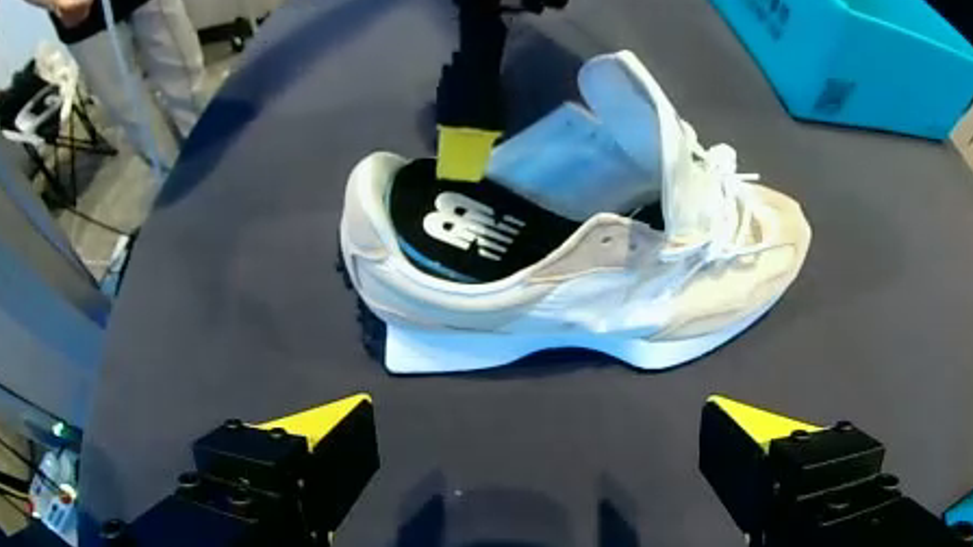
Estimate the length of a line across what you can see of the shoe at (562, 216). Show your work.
True size ≈ 14.0 cm
Endpoints: (525, 131), (626, 361)
Size in the image = √((626 − 525)² + (361 − 131)²) = 251 px
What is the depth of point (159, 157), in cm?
105.7
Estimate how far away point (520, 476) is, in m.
0.224
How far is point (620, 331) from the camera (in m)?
0.232
